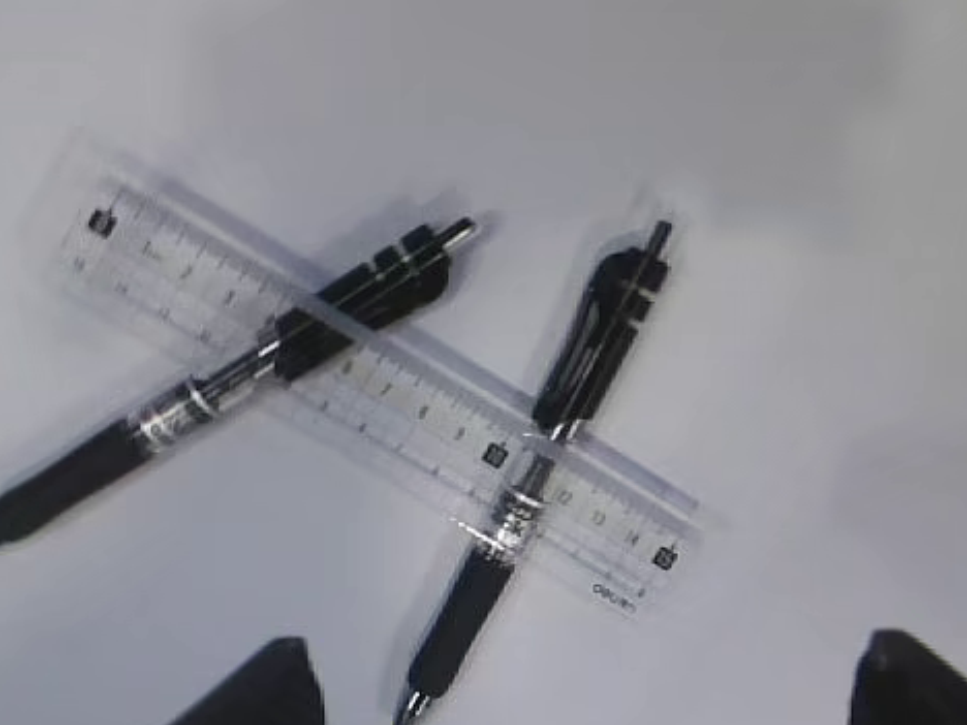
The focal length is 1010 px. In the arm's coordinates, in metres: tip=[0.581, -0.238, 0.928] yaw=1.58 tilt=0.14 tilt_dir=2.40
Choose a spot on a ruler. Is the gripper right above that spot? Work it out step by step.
Ruler: at (141, 250)
Spot straight below the gripper: (518, 376)
Offset right in the picture ≈ -0.083 m
Offset up in the picture ≈ 0.033 m
Picture right, in the arm's axes = (cos(yaw), sin(yaw)) = (cos(1.58), sin(1.58)) = (-0.009, 1.000)
Picture up, in the arm's axes = (-sin(yaw), cos(yaw)) = (-1.000, -0.009)
Move = offset right × picture right + offset up × picture up = -0.083 × (-0.009, 1.000) + 0.033 × (-1.000, -0.009) = (-0.032, -0.083) m
Goal = tip + move = (0.581, -0.238) + (-0.032, -0.083) = (0.549, -0.321) m
Length of the move = √((-0.032)² + (-0.083)²) = 0.089 m
Lined up (within 0.02 m)? 0.089 ≥ 0.02, so no
